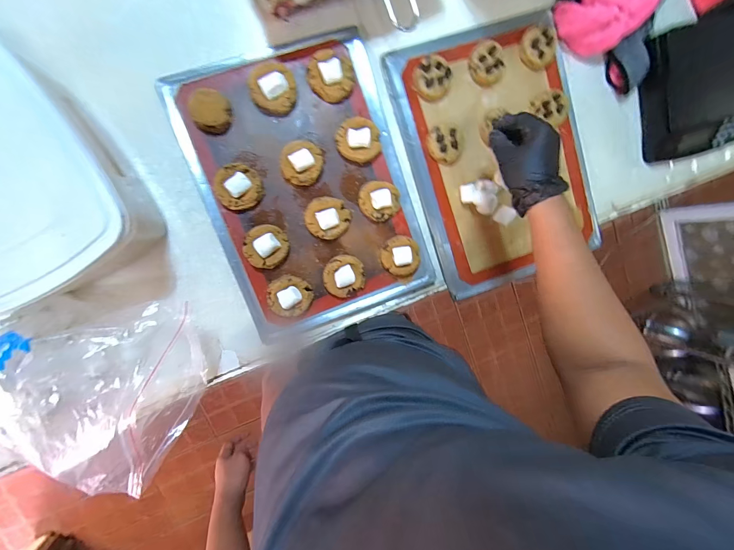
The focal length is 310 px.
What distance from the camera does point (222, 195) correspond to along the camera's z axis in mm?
499

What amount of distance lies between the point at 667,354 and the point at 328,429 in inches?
73.97

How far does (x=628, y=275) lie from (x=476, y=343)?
89.5cm

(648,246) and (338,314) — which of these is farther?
(648,246)

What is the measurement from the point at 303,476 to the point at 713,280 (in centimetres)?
215.9

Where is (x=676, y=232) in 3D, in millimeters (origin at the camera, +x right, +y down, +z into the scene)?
(1611, -222, 1617)

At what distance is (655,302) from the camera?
160.1cm

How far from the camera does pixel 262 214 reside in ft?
1.732

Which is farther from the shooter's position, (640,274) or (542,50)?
(640,274)

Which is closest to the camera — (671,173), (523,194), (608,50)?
(523,194)

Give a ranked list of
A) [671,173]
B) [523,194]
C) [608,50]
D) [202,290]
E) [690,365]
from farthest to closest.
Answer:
[690,365] → [671,173] → [608,50] → [202,290] → [523,194]

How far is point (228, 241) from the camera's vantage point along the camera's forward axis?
0.523m

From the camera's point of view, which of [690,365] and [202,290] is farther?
[690,365]

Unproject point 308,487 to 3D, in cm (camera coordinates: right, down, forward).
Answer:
(-4.8, 17.4, 25.5)

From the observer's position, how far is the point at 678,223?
62.10 inches

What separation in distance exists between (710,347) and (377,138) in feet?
6.146

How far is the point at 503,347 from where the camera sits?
1.566m

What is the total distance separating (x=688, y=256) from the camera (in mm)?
1597

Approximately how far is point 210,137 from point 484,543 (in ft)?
1.927

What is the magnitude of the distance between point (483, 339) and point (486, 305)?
171 mm

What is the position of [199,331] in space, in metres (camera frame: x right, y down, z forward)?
(-0.283, 0.096, 0.524)

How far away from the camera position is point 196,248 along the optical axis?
0.518 metres

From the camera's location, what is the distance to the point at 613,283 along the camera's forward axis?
5.382 ft
